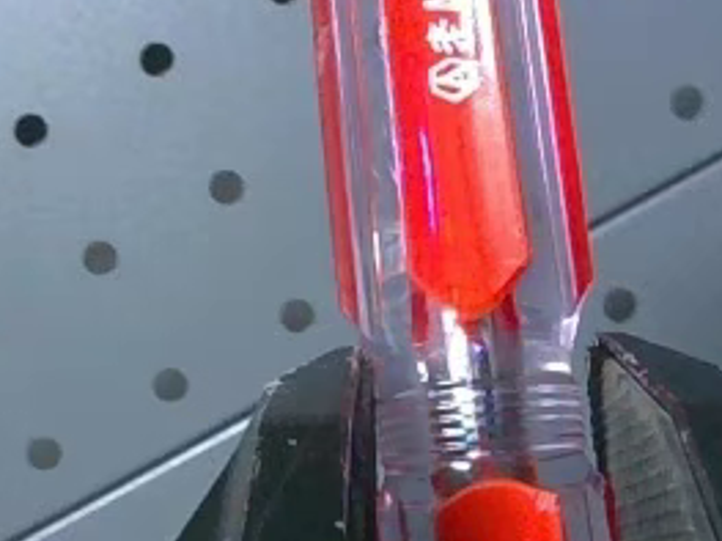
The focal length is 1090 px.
distance from camera to the spot at pixel (144, 207)?
A: 218 millimetres B: 155 millimetres
A
What depth would a depth sensor at the camera report for the screwdriver near (443, 34)?
A: 64 millimetres B: 103 millimetres
B
Compare the spot at pixel (701, 432) with the spot at pixel (651, 251): which one is closer to the camera?
A: the spot at pixel (651, 251) B: the spot at pixel (701, 432)
B
Camera-to-spot at pixel (330, 479) range?
A: 77 millimetres B: 226 millimetres C: 111 millimetres D: 158 millimetres
A
